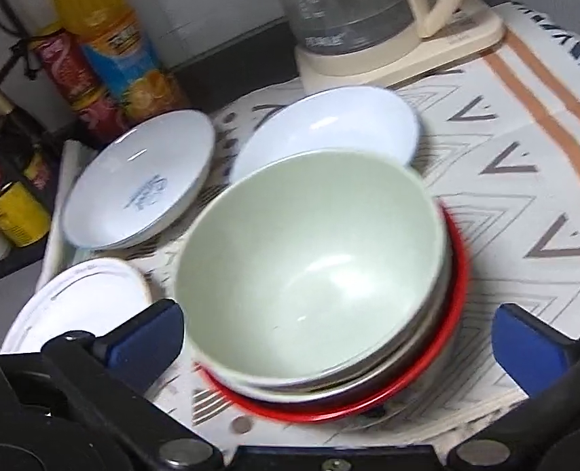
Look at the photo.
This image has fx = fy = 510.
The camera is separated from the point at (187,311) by 0.27 m.
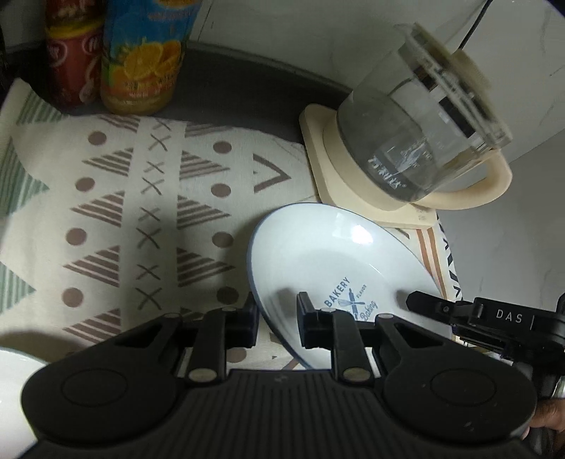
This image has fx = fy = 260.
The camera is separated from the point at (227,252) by 0.21 m.
